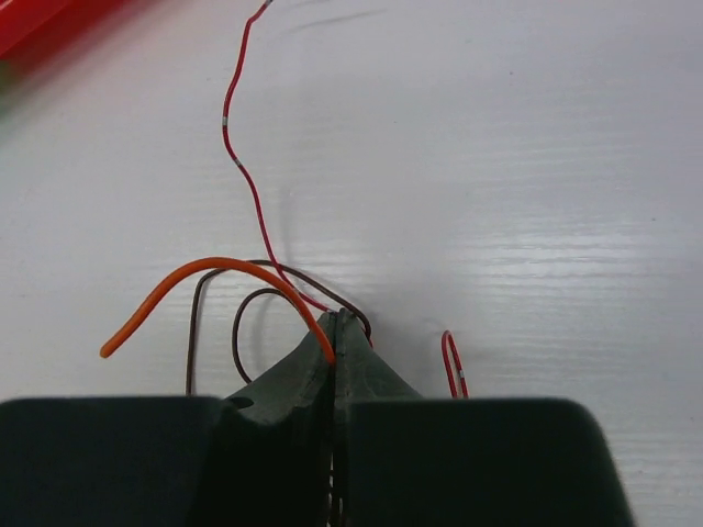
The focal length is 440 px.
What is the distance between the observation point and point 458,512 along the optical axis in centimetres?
2.9

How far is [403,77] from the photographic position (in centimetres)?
15.9

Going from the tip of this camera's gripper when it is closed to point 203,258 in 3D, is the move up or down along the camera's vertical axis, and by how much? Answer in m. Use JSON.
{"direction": "up", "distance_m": 0.022}

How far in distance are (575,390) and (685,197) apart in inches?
2.86

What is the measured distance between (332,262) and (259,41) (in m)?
0.093

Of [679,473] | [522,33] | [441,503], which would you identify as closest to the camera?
[441,503]

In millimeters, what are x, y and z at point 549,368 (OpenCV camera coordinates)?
(64, 33, 142)

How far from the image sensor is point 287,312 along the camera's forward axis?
15.7 cm

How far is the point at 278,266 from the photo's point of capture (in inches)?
6.22

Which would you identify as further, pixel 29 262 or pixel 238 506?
pixel 29 262

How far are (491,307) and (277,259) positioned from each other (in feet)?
0.254

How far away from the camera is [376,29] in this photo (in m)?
0.163

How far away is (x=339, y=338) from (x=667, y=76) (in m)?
0.140

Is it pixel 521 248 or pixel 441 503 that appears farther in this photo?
pixel 521 248

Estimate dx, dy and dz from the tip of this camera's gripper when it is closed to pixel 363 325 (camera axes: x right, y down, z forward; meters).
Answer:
(0.008, 0.001, 0.003)

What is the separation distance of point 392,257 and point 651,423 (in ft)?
0.321

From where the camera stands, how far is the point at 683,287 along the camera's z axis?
0.138m

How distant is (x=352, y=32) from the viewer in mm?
164

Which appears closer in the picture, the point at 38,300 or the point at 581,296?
the point at 581,296

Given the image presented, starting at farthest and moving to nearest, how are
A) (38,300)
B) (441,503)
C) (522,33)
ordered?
(38,300) > (522,33) > (441,503)

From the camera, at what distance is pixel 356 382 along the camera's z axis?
0.282 ft

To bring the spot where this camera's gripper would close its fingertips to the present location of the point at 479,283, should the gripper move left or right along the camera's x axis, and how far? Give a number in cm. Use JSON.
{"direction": "right", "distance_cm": 4.8}

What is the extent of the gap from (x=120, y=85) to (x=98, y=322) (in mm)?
98

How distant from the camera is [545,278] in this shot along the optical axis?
144mm

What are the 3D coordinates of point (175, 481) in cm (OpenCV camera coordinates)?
(-1.3, 1.5, 3.0)

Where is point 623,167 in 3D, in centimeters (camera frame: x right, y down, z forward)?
(9.0, -3.3, 14.4)

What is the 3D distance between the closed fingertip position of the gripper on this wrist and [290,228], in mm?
39
